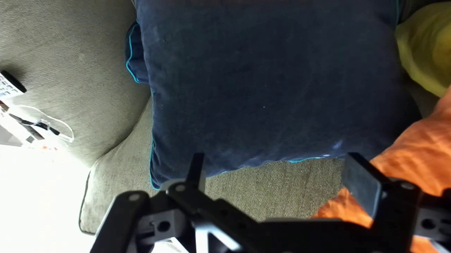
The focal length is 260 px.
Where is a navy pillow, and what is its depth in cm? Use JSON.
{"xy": [276, 75], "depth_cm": 31.9}
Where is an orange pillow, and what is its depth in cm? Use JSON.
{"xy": [415, 160], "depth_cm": 25.4}
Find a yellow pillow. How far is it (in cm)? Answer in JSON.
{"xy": [423, 32], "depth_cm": 40.1}
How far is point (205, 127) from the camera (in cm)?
35.6
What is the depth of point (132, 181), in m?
0.61
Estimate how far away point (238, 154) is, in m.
0.36
